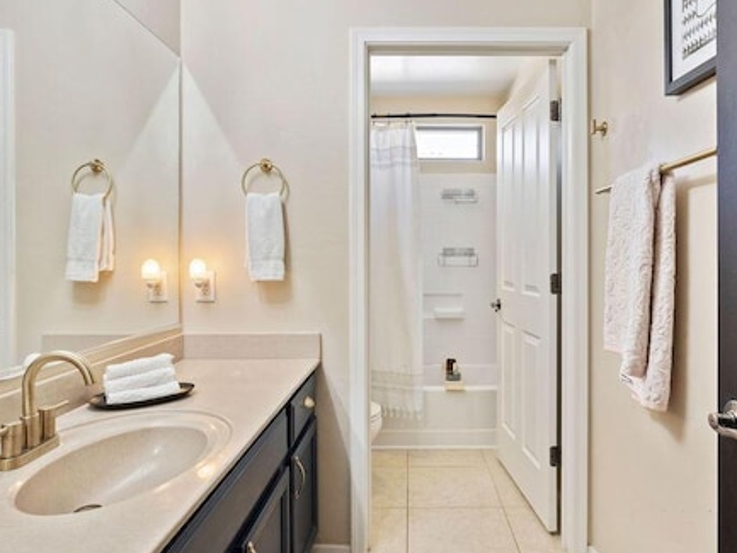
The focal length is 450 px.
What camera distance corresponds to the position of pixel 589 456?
5.76 feet

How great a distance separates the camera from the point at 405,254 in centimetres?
287

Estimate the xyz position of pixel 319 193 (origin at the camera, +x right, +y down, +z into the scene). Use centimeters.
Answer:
(-19, -34, 189)

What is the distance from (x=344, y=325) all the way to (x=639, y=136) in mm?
1255

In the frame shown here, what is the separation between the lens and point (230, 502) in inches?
37.9

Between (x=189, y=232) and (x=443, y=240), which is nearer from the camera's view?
(x=189, y=232)

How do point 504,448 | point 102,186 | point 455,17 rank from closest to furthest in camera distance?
point 102,186
point 455,17
point 504,448

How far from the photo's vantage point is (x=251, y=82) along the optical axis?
1.92 meters

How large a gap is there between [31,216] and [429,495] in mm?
2042

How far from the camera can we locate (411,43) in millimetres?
1827

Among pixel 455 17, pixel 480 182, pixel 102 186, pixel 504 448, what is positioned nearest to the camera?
pixel 102 186

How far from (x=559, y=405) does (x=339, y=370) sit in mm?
973

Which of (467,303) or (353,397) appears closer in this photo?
(353,397)

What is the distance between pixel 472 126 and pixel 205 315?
2465 millimetres

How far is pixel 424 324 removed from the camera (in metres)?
3.40

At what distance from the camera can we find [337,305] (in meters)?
1.88

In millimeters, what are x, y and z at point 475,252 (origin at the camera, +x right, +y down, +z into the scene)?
(828, -177, 3386)

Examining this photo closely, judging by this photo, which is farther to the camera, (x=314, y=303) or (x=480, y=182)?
(x=480, y=182)

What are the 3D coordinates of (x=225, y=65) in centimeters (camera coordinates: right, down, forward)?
(-56, -85, 194)

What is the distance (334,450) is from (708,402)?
1.35 metres

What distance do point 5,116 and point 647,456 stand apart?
195cm

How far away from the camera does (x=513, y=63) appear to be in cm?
281

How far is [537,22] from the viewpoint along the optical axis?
1797mm
